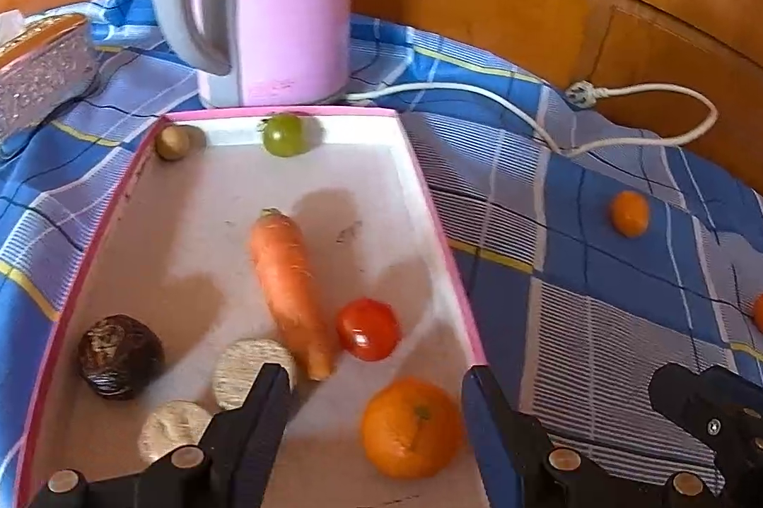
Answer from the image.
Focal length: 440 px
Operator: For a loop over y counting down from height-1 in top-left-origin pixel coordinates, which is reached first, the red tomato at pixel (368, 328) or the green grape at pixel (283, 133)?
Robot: the red tomato
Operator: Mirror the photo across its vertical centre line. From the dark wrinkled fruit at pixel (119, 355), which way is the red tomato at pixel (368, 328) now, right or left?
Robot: left
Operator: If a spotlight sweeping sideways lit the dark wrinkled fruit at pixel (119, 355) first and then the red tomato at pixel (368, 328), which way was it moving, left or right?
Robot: right
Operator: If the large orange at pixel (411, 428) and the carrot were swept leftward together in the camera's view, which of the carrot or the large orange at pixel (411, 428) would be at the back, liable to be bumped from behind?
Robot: the large orange
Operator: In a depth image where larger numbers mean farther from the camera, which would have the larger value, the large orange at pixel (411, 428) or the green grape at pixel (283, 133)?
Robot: the green grape
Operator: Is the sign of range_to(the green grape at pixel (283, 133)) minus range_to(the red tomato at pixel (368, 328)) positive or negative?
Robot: positive
